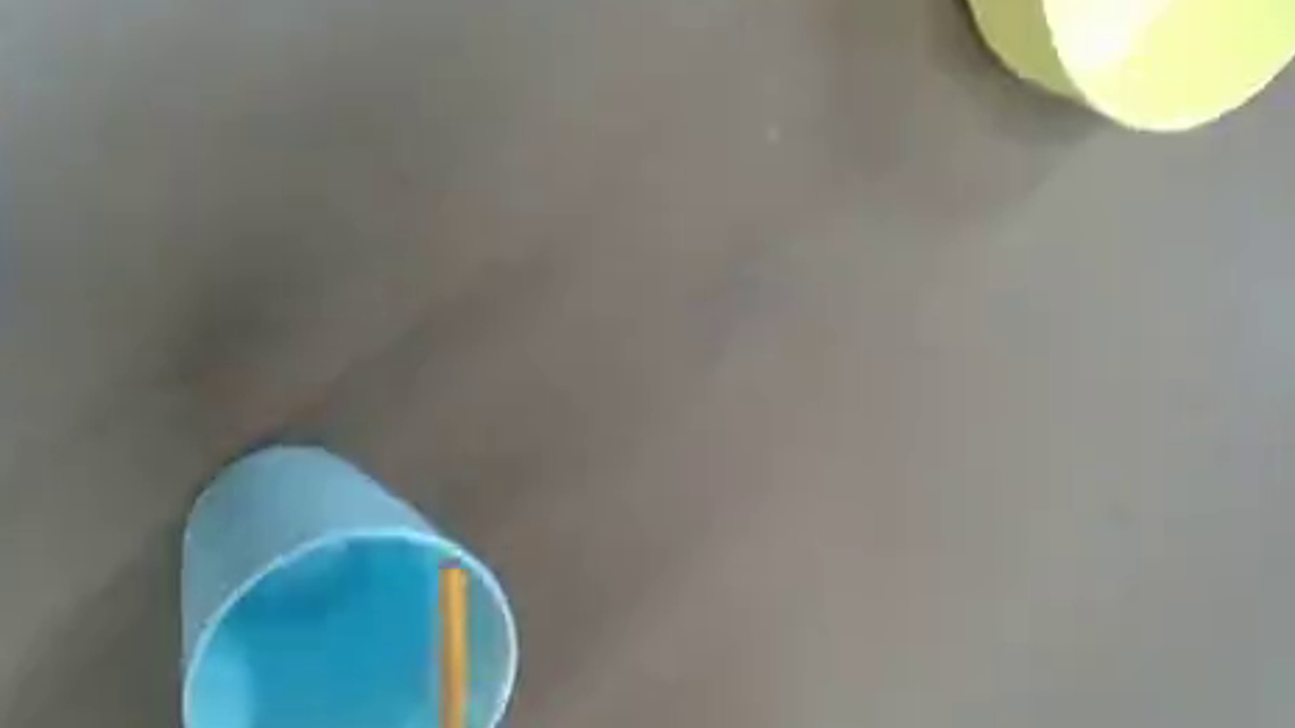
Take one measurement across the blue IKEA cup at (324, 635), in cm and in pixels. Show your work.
Physical size ≈ 7.4 cm
Endpoints: (182, 635), (517, 635)
Size in the image = 517 - 182 = 335 px
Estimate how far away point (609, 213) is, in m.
0.308
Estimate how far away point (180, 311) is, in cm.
27.7
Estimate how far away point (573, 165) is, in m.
0.299
